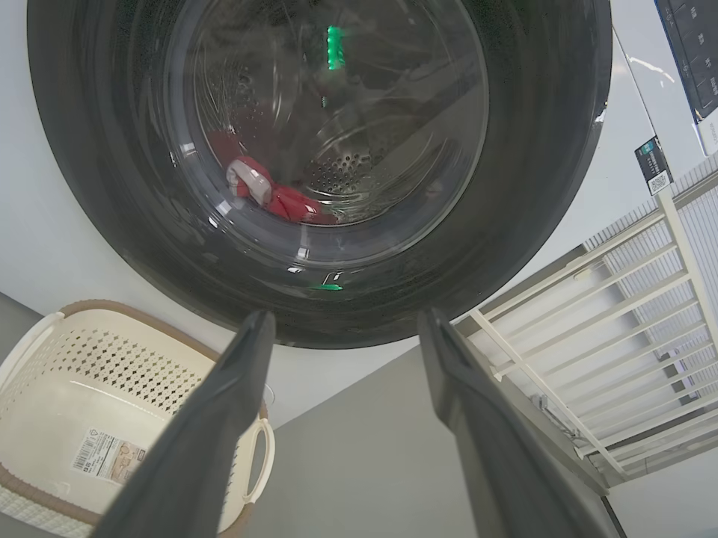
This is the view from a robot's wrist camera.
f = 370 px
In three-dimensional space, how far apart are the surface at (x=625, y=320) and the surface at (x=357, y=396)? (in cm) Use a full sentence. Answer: A string stretched from the surface at (x=625, y=320) to the surface at (x=357, y=396) would measure 140.9 cm.
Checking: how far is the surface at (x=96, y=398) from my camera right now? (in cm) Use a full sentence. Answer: The distance between the lens and the surface at (x=96, y=398) is 48.0 cm.
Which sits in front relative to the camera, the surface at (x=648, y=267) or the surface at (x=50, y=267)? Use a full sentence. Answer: Between the surface at (x=648, y=267) and the surface at (x=50, y=267), the one more in the foreground is the surface at (x=50, y=267).
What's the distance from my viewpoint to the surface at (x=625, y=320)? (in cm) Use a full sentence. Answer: The distance between the camera and the surface at (x=625, y=320) comes out to 167.5 cm.
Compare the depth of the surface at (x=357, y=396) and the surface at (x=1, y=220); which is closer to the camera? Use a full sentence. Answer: Comparing the surface at (x=357, y=396) and the surface at (x=1, y=220), the smaller distance from the camera belongs to the surface at (x=1, y=220).
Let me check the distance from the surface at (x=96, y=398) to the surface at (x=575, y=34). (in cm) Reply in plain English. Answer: Straight-line distance, the surface at (x=96, y=398) to the surface at (x=575, y=34): 67.3 cm.
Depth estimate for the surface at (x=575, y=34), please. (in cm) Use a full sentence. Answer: Along the camera's viewing axis, the surface at (x=575, y=34) is 28.1 cm out.
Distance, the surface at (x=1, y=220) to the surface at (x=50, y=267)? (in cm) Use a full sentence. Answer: Taking depth into account, the surface at (x=1, y=220) and the surface at (x=50, y=267) are 7.1 cm apart.
